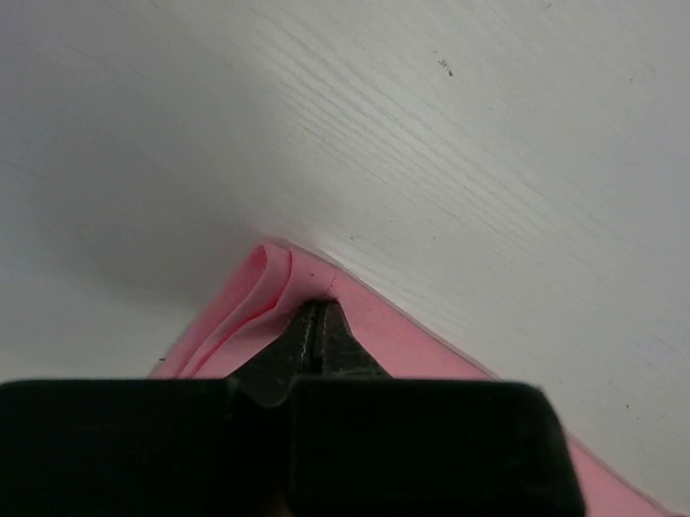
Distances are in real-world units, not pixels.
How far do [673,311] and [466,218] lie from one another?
0.432 ft

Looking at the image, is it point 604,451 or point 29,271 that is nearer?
point 29,271

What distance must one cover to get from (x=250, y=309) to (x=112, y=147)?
0.200ft

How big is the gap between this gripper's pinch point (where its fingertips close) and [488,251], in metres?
0.064

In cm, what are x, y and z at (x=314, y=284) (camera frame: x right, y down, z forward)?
(-0.7, 0.7, 13.8)

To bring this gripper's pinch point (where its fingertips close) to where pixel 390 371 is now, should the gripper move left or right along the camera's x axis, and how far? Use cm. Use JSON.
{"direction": "right", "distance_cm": 2.7}

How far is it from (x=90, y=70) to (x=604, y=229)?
0.175 metres

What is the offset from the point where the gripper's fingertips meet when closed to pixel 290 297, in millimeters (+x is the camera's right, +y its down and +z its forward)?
(-10, -5, -12)

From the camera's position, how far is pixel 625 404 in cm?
22.9

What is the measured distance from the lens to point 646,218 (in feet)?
0.531

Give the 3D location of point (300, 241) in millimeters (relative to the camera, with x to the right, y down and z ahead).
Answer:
(-12, -7, 134)

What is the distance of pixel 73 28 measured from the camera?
9.4 cm

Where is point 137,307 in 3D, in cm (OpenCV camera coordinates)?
(-6.2, 1.4, 13.1)

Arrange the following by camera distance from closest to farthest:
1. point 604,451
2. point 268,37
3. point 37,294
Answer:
point 268,37 < point 37,294 < point 604,451

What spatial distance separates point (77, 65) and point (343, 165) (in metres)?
0.070

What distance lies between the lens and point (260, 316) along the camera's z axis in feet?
0.456

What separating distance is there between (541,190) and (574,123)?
2.3cm

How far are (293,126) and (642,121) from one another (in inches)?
4.56

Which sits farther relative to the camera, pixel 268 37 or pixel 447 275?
pixel 447 275

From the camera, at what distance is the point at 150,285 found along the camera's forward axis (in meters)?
0.128

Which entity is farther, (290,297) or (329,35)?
(290,297)

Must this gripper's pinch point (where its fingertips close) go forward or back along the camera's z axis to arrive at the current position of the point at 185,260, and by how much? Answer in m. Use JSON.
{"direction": "back", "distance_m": 0.022}

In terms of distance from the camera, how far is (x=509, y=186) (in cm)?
14.1

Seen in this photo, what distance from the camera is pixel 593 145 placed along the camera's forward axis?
0.140m

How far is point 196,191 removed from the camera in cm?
11.8

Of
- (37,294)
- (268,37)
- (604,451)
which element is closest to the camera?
(268,37)

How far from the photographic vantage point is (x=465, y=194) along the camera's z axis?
0.138 meters
